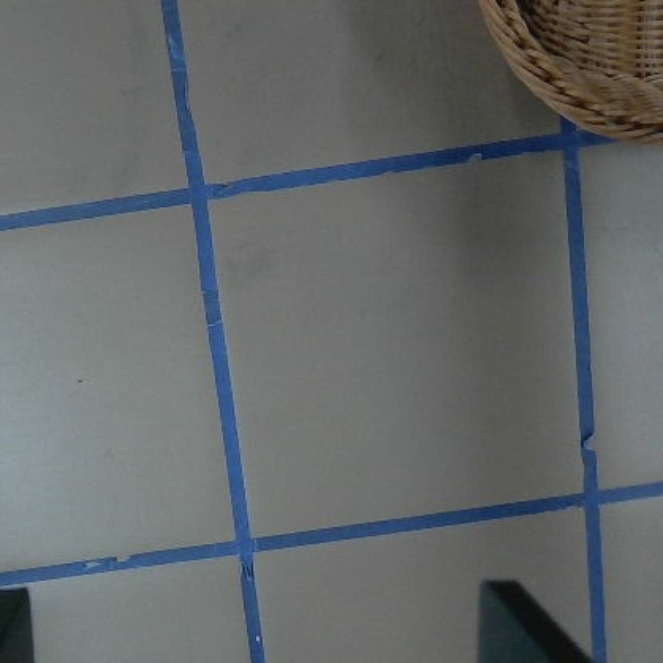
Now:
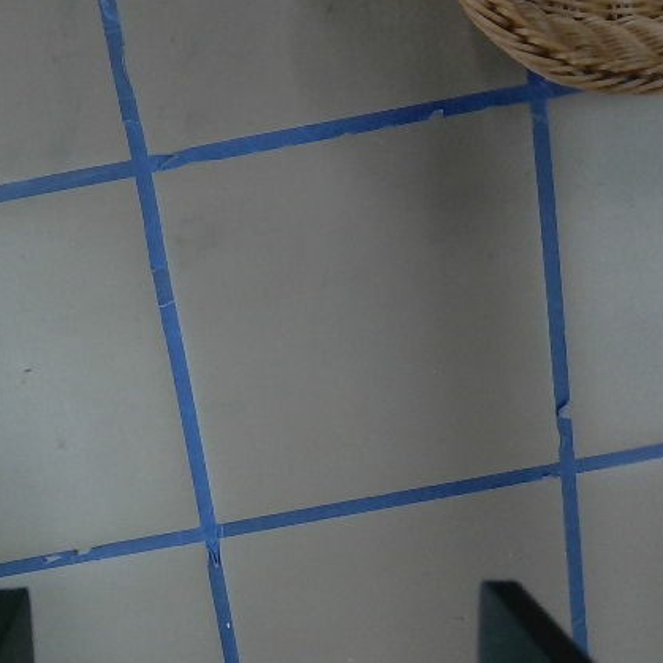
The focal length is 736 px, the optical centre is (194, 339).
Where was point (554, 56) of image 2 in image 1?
[589, 107]
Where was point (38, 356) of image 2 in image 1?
[91, 368]
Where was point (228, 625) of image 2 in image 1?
[258, 639]
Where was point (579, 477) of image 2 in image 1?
[603, 508]
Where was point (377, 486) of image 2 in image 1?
[407, 508]
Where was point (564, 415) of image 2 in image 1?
[588, 447]
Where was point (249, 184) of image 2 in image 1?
[297, 214]
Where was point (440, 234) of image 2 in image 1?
[475, 269]
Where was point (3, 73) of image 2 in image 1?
[76, 104]
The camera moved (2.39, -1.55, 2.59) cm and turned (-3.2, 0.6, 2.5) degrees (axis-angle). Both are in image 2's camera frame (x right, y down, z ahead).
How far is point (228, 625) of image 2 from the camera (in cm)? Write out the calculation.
Same point in image 1: (258, 639)
Lens distortion: small
With the camera's turn undone = (258, 639) rotated by (3.2, -0.6, -2.5) degrees = (261, 589)
Disparity in y = 589 - 625 = -36 px
Pixels from centre = 589 - 339 = 250 px
Depth = (focal length * move down - pixels from centre * move ahead) / disparity = (736 * (-1.55) - 250 * 2.59) / (-36) = (-1140.8 - 647.5) / (-36) = -1788.3 / (-36) = 49.7 cm
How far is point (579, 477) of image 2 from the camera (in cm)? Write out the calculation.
Same point in image 1: (603, 508)
Lens distortion: small
With the camera's turn undone = (603, 508) rotated by (3.2, -0.6, -2.5) degrees = (595, 447)
Disparity in y = 447 - 477 = -30 px
Pixels from centre = 447 - 339 = 108 px
Depth = (focal length * move down - pixels from centre * move ahead) / disparity = (736 * (-1.55) - 108 * 2.59) / (-30) = (-1140.8 - 279.72) / (-30) = -1420.52 / (-30) = 47.4 cm
